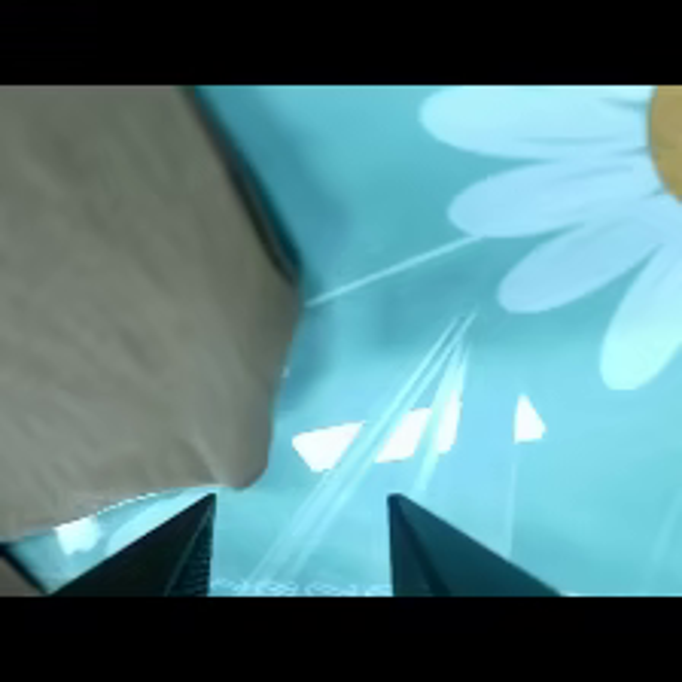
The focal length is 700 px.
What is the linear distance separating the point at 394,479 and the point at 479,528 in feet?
0.103

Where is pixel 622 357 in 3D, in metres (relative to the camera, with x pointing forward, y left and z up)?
(0.161, -0.075, 0.005)

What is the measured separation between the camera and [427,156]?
15.4 centimetres

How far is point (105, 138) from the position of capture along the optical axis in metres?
0.200

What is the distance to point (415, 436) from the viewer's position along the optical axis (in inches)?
8.49

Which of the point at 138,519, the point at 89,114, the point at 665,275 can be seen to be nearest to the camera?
the point at 665,275

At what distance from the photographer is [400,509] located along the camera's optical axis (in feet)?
0.597

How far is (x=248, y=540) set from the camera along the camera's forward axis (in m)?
0.319

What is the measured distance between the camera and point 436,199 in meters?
0.160

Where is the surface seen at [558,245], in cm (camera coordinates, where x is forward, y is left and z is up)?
(15.2, -5.7, 2.9)

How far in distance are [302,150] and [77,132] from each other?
0.075m

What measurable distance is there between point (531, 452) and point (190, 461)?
0.484ft

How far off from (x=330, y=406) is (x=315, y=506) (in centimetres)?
6.0

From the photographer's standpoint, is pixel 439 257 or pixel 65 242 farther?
pixel 65 242

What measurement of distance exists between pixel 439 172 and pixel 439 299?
0.035 m

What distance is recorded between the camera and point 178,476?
307 mm

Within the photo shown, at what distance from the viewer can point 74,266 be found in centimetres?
24.6

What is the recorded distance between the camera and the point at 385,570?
0.900ft

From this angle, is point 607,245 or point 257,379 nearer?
point 607,245

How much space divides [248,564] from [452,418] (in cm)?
16.9

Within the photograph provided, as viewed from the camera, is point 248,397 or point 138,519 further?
point 138,519

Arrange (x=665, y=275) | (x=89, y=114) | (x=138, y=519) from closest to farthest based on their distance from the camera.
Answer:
(x=665, y=275)
(x=89, y=114)
(x=138, y=519)

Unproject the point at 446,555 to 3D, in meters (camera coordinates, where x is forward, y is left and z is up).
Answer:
(0.151, -0.033, -0.038)
